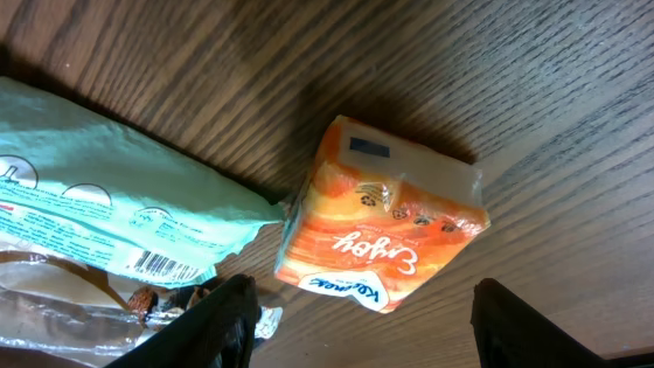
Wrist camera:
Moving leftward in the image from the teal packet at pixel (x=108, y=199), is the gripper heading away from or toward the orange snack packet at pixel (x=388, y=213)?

away from

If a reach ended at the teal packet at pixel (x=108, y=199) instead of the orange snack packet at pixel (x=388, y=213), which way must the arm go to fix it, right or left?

right

